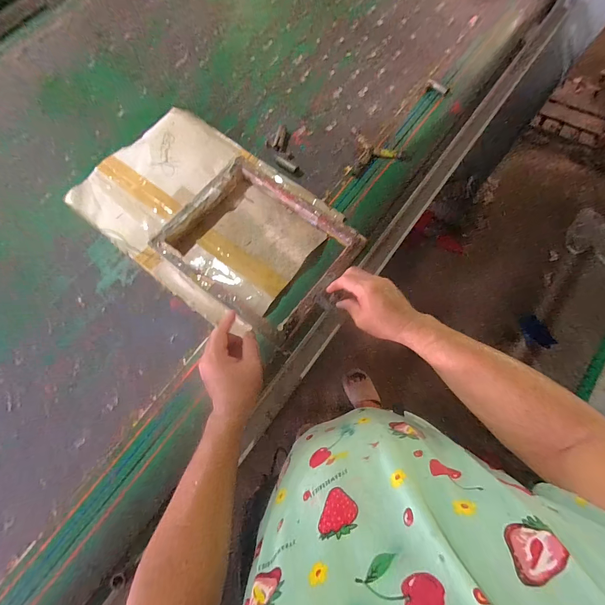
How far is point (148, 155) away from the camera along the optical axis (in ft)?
2.333

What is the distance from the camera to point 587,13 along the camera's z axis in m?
0.906

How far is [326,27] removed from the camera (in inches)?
33.51

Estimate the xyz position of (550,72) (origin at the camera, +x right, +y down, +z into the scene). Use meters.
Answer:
(0.857, -0.795, 1.059)

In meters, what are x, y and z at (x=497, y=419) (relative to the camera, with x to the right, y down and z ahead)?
(0.241, 0.145, 0.378)

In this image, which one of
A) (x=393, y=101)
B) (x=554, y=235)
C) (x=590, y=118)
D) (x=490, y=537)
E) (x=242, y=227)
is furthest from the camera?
(x=590, y=118)

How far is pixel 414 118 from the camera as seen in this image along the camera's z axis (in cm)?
73.3

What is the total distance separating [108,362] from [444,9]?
124.4 cm

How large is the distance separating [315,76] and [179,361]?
77.7 centimetres

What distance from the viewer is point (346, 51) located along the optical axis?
2.690ft

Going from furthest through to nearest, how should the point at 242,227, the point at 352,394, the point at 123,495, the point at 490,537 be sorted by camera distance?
the point at 352,394
the point at 242,227
the point at 123,495
the point at 490,537

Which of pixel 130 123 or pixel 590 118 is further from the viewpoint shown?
pixel 590 118

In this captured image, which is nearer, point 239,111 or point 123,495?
point 123,495

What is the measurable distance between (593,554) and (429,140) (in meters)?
0.764

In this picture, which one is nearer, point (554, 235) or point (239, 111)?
point (239, 111)

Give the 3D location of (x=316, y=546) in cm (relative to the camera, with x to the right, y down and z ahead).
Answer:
(1.3, 22.4, 28.1)

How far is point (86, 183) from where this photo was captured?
0.716m

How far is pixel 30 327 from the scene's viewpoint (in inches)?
23.73

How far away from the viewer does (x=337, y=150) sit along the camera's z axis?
71.3 centimetres

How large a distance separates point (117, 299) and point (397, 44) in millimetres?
949

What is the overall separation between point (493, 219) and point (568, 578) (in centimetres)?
192.2

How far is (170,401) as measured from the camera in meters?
0.545

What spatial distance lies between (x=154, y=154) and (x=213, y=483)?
2.291 ft
